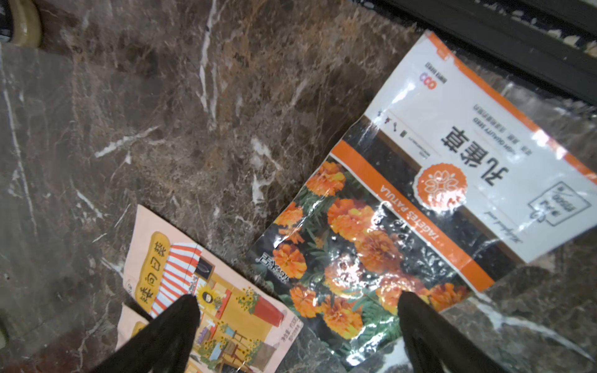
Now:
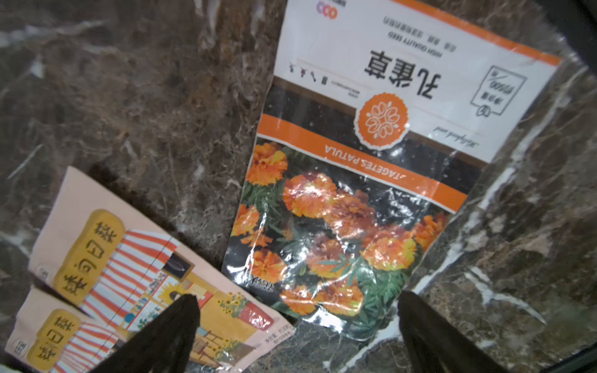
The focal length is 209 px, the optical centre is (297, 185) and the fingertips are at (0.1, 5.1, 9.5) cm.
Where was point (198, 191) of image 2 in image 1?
[217, 226]
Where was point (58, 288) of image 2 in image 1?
[138, 299]
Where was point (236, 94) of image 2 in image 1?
[233, 155]
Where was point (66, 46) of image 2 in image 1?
[140, 143]
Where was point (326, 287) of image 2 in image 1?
[332, 302]
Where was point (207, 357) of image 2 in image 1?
[239, 361]
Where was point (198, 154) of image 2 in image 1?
[214, 199]
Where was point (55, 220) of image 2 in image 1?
[133, 246]
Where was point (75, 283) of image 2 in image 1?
[146, 293]
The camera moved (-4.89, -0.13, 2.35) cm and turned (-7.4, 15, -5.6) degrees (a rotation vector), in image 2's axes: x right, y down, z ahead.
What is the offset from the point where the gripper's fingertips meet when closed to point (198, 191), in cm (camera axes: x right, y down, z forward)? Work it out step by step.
Same point in image 1: (217, 226)
Lens distortion: small
With the camera's turn undone = (217, 226) rotated by (7.4, -15, 5.6) degrees = (144, 191)
Disparity in x = 144 - 198 = -54 px
Pixels from centre = 144 - 297 = -153 px
Depth = (focal length × move right - pixels from centre × move ahead) / disparity = (209 × (-4.89) - (-153) × 2.35) / (-54) = (-1022.01 - (-359.55)) / (-54) = -662.46 / (-54) = 12.3 cm
Right of the camera = (x - centre x) × depth / focal length = (198 - 297) × 12.3 / 209 = -5.8 cm
Down from the camera = (y - centre y) × depth / focal length = (191 - 185) × 12.3 / 209 = 0.4 cm
Offset = (right, down, depth) - fingertips = (-5.8, 0.4, 12.3) - (0.1, 5.1, 9.5) = (-5.9, -4.7, 2.8) cm
If I closed now, would that point be between the fingertips? no
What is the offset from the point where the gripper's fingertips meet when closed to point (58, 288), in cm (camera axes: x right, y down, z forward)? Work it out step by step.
Same point in image 1: (138, 299)
Lens distortion: small
With the camera's turn undone = (138, 299) rotated by (7.4, -15, 5.6) degrees = (31, 271)
Disparity in x = 31 - 58 = -27 px
Pixels from centre = 31 - 297 = -266 px
Depth = (focal length × move right - pixels from centre × move ahead) / disparity = (209 × (-4.89) - (-266) × 2.35) / (-27) = (-1022.01 - (-625.1)) / (-27) = -396.91 / (-27) = 14.7 cm
Right of the camera ≈ -16.9 cm
Down from the camera ≈ 6.8 cm
Offset = (right, down, depth) - fingertips = (-16.9, 6.8, 14.7) - (0.1, 5.1, 9.5) = (-17.0, 1.7, 5.2) cm
If I closed now, would that point be between the fingertips? no
